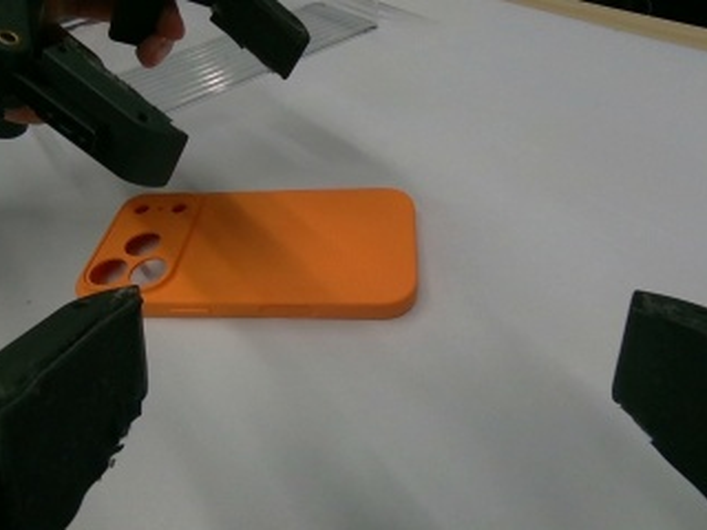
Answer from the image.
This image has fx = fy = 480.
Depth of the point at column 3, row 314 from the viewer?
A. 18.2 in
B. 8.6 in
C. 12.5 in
B
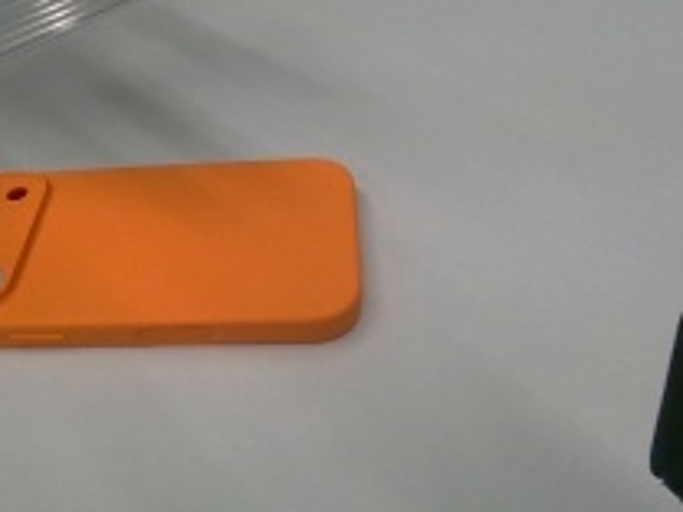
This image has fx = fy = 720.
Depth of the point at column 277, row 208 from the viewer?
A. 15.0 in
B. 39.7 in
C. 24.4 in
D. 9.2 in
D
